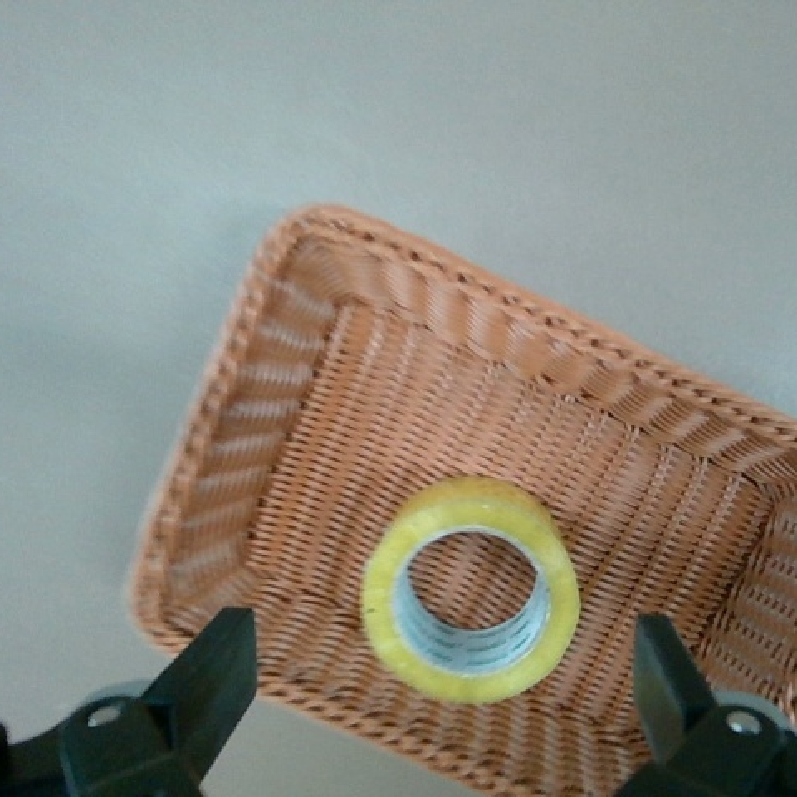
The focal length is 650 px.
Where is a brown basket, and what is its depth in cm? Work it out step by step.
Position in the image: (379, 369)
Endpoints: (411, 756), (605, 328)
Apparent size = √((605 − 411)² + (756 − 328)²) = 470 px
Physical size ≈ 24.7 cm
Distance = focal length × physical size ÷ apparent size = 650 × 24.7 ÷ 470 = 34.2 cm
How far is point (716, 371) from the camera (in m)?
0.377
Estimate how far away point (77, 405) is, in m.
0.381
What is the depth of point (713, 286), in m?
0.371
